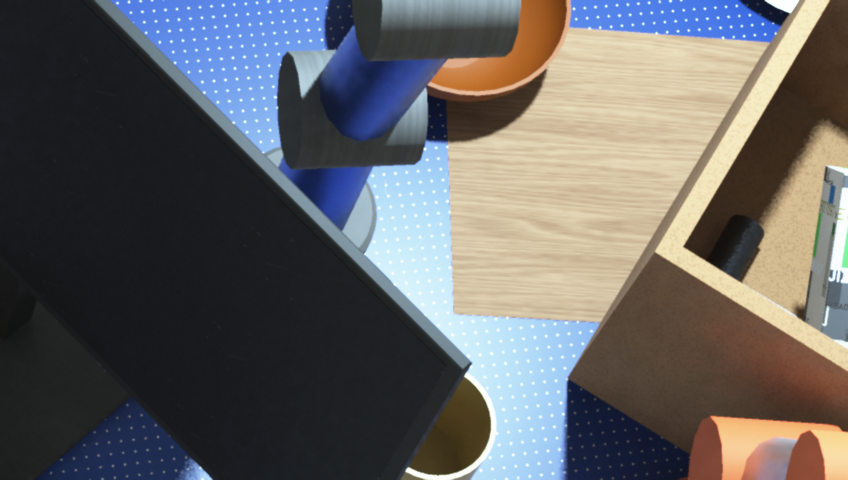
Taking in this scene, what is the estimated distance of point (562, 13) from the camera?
7.848ft

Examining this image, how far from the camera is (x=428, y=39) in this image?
75.87 inches

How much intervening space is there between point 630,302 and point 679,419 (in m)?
0.129

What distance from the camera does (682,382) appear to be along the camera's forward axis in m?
2.255

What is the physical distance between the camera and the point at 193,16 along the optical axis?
7.822 ft

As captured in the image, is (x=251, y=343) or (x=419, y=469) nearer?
(x=251, y=343)

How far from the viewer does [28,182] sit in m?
2.014

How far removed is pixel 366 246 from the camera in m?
2.307

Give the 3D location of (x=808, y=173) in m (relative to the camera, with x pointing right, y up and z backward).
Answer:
(0.274, 0.047, -2.435)

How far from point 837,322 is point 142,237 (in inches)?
20.49

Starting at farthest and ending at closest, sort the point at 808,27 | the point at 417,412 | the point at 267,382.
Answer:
1. the point at 808,27
2. the point at 267,382
3. the point at 417,412

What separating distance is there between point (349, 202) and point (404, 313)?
0.490 meters

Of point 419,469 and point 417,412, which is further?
point 419,469

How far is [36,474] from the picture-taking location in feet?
7.273

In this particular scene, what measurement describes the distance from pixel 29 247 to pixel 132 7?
343 millimetres

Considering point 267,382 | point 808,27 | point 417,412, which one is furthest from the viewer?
point 808,27

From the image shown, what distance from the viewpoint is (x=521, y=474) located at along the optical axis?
2.299 meters

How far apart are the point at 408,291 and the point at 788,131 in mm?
314

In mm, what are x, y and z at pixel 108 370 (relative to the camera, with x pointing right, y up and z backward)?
(-195, -81, -2116)

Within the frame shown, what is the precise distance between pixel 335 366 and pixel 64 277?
271mm

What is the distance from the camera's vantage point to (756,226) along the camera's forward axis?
7.808ft

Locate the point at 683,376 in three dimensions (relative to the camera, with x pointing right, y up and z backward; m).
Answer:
(0.171, -0.090, -2.248)

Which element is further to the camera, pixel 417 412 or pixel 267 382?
pixel 267 382
